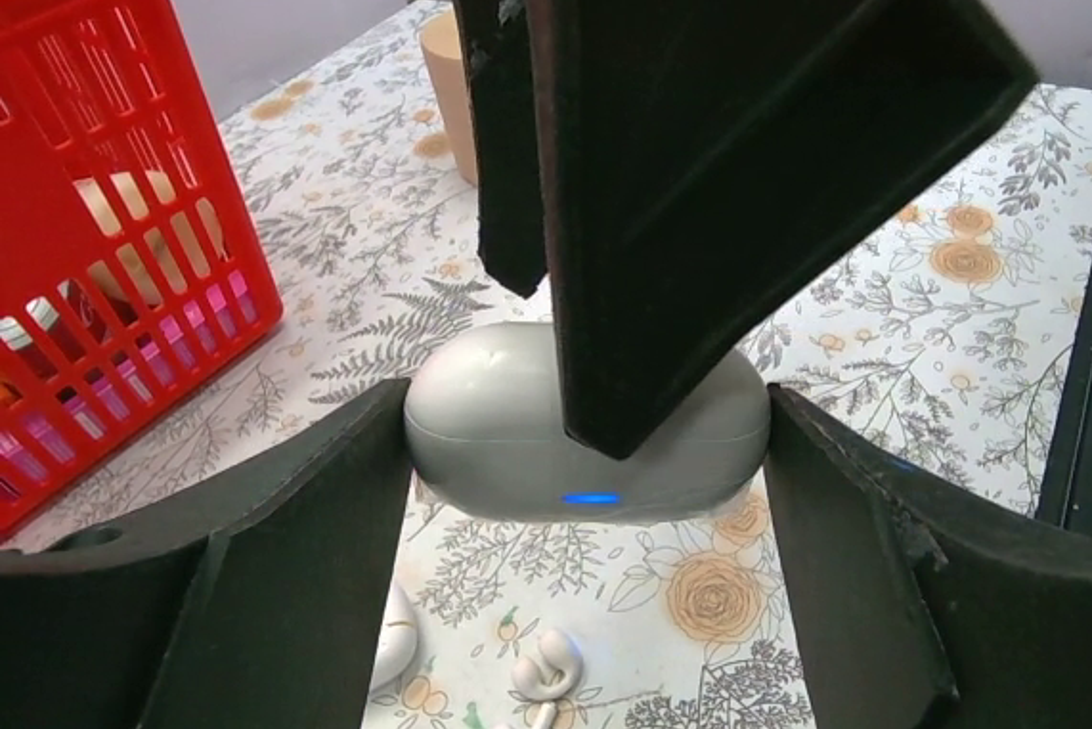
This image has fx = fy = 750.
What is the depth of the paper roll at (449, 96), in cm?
52.6
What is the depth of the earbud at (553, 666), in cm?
28.5
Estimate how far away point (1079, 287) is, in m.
0.419
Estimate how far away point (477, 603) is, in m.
0.328
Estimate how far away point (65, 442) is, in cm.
38.4
